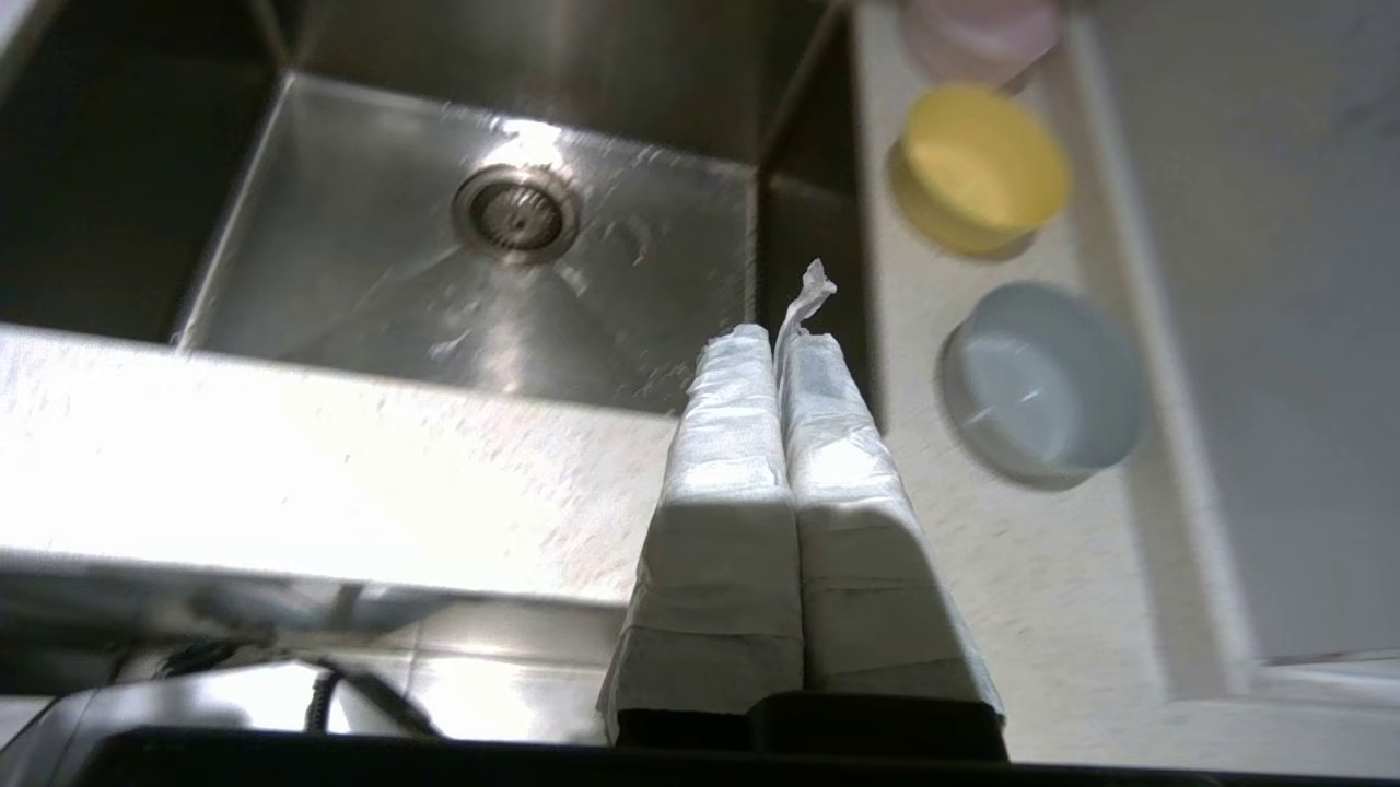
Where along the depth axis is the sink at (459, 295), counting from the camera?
That's 620 millimetres.
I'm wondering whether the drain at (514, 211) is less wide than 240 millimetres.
yes
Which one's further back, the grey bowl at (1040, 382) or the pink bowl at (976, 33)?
My answer is the pink bowl.
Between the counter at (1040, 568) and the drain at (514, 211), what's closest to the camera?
The counter.
